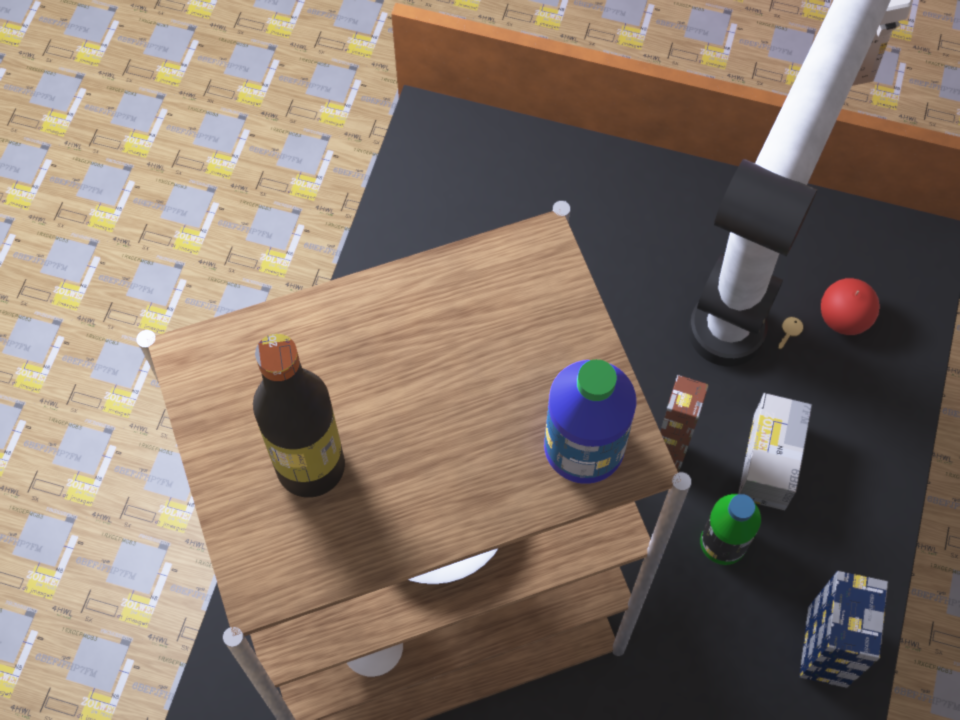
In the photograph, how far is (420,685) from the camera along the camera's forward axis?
1782 mm

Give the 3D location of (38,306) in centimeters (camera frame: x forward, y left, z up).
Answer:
(279.7, 85.3, 10.3)

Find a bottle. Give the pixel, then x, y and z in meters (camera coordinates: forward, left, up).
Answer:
(589, 420), at (1.140, -0.086, -0.048)

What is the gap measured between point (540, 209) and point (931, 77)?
1328mm

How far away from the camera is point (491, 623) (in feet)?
5.270

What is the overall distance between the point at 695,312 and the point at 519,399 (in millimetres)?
745

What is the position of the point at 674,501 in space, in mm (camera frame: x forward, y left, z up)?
(1268, -170, -124)

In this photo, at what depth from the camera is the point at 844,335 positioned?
1991 millimetres

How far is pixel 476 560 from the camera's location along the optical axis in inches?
55.43

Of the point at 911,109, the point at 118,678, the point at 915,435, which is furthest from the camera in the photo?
the point at 911,109

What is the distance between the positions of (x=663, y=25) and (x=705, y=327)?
4.273 feet

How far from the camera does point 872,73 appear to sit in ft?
6.803

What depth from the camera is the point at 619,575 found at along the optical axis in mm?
1629

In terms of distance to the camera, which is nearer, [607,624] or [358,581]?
[358,581]

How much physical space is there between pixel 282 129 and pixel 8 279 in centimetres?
62.0

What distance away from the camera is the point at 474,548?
121.8 centimetres

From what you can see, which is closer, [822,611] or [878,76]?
[822,611]

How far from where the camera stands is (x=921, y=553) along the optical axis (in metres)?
2.594
